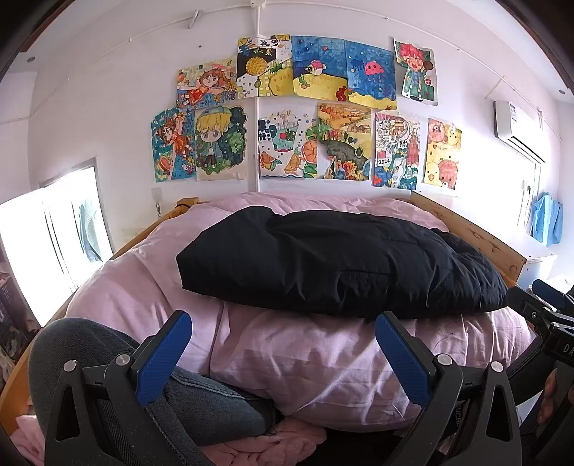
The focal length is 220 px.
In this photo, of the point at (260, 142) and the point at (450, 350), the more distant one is the point at (260, 142).
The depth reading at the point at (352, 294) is 22.4 cm.
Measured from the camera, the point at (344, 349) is 23.6 cm away.
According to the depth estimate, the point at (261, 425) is 23.0 cm from the camera.
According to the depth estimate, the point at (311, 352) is 23.2 cm from the camera.
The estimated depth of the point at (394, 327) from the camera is 9.1 cm.
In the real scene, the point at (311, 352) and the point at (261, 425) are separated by 13.4 cm, point to point.
